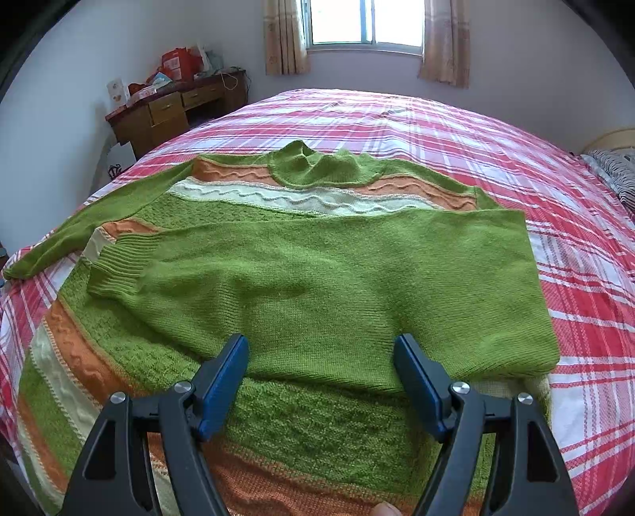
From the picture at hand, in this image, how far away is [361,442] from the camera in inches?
3.23

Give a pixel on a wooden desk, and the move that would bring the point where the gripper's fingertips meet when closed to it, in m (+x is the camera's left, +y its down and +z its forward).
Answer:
[174,111], offset (0.940, -1.086, 0.987)

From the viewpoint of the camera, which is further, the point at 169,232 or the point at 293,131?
the point at 293,131

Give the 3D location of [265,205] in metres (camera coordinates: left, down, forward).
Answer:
(0.047, -0.060, 0.207)

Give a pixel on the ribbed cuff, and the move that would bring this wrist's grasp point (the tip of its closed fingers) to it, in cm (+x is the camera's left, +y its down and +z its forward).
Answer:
(118,263), offset (16.7, -4.4, 2.3)

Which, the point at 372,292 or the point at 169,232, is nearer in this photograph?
the point at 372,292

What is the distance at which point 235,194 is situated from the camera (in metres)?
0.222

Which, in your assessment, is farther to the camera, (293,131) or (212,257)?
(293,131)

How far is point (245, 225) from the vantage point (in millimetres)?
177

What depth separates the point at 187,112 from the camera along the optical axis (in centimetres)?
133.9

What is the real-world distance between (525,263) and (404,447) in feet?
0.498

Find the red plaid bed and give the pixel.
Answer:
[575,286]

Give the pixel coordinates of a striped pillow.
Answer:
[614, 174]

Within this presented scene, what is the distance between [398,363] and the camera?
0.322 feet

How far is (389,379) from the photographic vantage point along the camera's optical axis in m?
0.097

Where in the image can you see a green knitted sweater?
[317,278]

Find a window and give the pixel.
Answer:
(365,24)

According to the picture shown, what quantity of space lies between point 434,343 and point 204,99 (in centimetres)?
199.4

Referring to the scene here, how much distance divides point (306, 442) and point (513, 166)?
0.477 meters

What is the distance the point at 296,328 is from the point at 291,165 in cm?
20.1

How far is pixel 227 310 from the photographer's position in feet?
0.402

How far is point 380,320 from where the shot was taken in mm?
116

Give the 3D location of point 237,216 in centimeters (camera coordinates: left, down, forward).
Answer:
(6.9, -4.8, 19.5)
